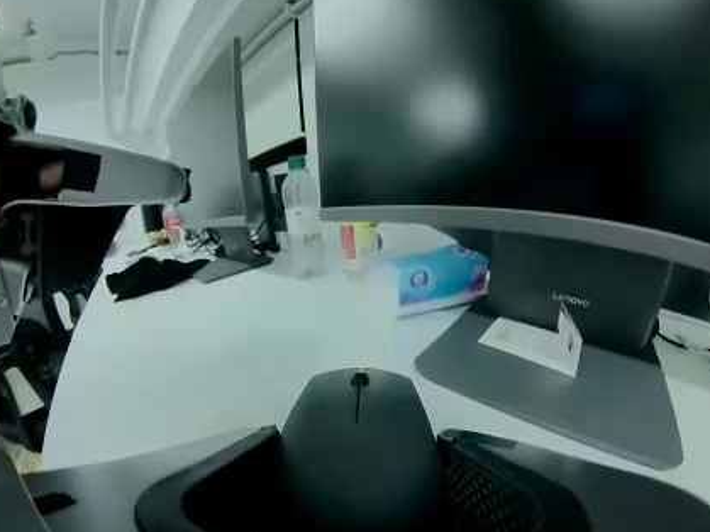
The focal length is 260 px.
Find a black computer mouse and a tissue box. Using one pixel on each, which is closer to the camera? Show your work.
Black computer mouse: pixel (353, 529), depth ≈ 6.7 cm
Tissue box: pixel (436, 278), depth ≈ 28.3 cm
Depths: 6.7 < 28.3
Answer: black computer mouse
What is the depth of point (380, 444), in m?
0.094
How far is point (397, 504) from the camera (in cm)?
7.5
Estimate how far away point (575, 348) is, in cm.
17.7
